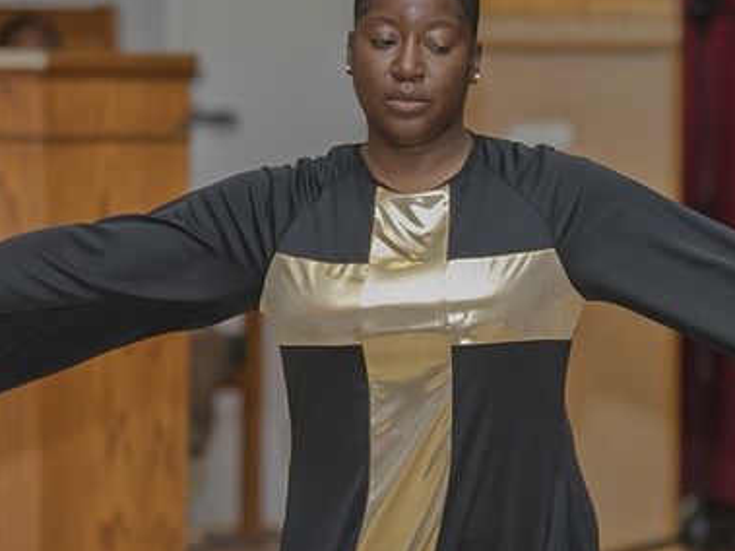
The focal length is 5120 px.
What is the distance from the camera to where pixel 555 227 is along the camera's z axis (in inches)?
260

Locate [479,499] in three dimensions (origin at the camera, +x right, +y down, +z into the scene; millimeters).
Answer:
(146, 291, 6651)

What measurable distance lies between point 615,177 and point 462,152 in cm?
20

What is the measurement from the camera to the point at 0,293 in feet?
22.2

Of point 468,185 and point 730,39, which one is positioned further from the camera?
point 730,39

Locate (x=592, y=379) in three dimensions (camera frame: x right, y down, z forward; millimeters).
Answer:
(594, 274, 13531)

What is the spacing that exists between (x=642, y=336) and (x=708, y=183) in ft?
1.52

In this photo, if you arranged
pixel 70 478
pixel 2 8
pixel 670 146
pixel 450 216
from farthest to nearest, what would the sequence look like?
pixel 2 8 > pixel 670 146 > pixel 70 478 > pixel 450 216

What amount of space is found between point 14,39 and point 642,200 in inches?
339

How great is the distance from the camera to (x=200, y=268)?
22.1 ft

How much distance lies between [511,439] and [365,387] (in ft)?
0.66

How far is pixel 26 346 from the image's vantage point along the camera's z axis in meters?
7.10

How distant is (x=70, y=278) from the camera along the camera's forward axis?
6747 millimetres

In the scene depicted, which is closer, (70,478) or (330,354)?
(330,354)

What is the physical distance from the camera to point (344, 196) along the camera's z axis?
663cm

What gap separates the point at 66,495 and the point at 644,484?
3.30m

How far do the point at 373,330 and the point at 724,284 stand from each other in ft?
1.55

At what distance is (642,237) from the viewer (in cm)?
662

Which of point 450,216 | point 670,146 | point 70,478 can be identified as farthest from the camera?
point 670,146

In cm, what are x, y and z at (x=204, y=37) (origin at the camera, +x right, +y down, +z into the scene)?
(-47, -68, 1478)

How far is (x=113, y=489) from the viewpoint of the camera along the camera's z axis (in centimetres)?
1067

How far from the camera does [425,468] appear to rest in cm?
663

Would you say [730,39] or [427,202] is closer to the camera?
[427,202]
